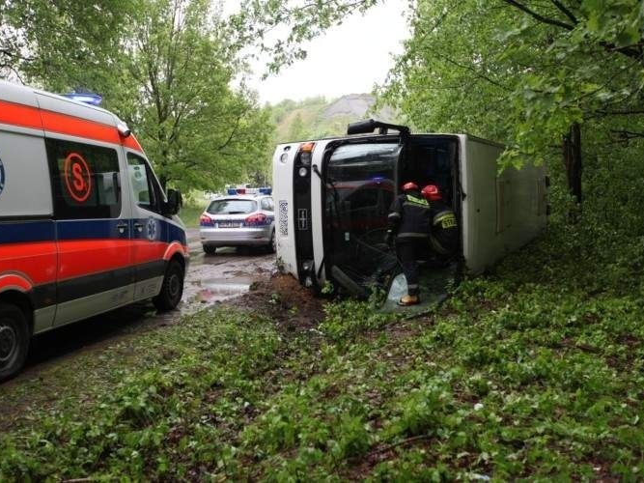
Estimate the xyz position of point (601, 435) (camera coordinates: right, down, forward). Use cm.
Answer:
(149, 103, 300)

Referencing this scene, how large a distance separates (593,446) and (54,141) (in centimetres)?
541

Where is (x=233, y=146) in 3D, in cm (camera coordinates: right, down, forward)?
(-393, -421, 2450)

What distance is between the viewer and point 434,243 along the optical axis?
7990mm

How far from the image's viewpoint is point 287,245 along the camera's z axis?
27.9ft

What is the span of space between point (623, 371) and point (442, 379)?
55.6 inches

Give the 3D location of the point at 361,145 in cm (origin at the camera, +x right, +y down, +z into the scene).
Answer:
(57, -138, 798)

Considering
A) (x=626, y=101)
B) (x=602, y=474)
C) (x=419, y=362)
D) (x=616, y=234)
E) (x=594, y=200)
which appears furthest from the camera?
(x=594, y=200)

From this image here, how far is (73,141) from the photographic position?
19.7ft

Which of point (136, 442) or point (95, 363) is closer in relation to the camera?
point (136, 442)

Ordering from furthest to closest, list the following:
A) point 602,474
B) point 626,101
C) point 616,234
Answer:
point 616,234 → point 626,101 → point 602,474

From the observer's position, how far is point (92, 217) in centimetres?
618

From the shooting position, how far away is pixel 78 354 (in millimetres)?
6025

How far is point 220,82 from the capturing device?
22.4 metres

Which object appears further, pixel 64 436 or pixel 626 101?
pixel 626 101

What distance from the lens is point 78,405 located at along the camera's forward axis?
439cm

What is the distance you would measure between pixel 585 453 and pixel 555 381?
1.13m

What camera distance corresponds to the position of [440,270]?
8.38m

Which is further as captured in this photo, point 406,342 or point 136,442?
point 406,342

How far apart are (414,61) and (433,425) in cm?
889

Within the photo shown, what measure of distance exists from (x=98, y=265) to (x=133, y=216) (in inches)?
38.2

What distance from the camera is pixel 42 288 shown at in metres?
5.43

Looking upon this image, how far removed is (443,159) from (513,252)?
266 cm
